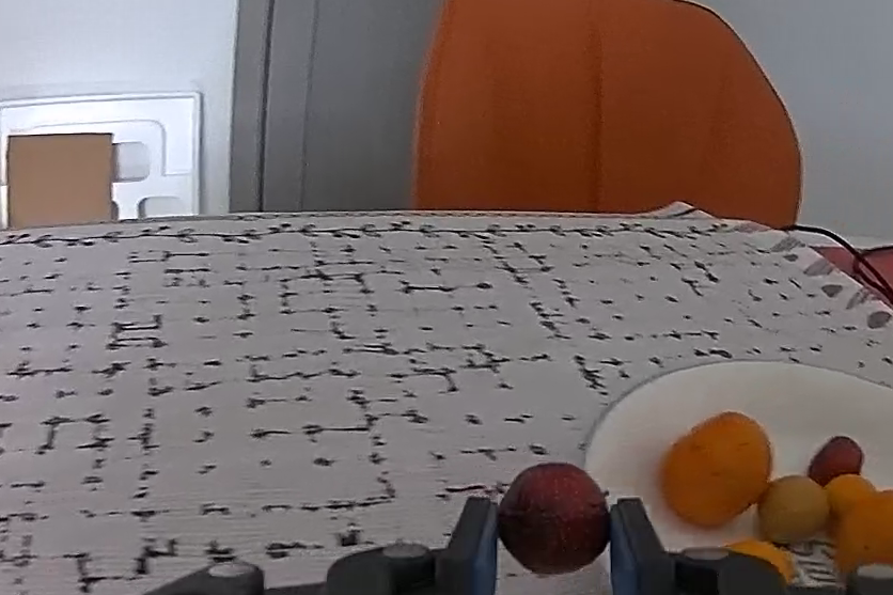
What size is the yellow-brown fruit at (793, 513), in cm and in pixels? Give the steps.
True size ≈ 2.5 cm
Endpoints: (793, 475), (793, 544)
Apparent size = 544 − 475 = 69 px
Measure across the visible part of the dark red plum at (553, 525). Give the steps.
True size ≈ 2.0 cm
Endpoints: (547, 463), (559, 573)
Apparent size = √((559 − 547)² + (573 − 463)²) = 111 px
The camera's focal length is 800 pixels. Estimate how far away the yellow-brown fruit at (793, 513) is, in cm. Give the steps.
Depth = focal length × true size / apparent size = 800 × 2.5 / 69 = 29.0 cm
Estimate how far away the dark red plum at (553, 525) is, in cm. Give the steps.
Depth = focal length × true size / apparent size = 800 × 2.0 / 111 = 14.4 cm
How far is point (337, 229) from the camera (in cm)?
48.4
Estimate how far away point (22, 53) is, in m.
1.28
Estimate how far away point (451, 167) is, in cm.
69.3
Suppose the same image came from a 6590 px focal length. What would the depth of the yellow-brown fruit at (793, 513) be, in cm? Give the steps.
Depth = focal length × true size / apparent size = 6590 × 2.5 / 69 = 238.8 cm
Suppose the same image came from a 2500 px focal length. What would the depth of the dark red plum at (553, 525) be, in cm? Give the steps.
Depth = focal length × true size / apparent size = 2500 × 2.0 / 111 = 45.0 cm
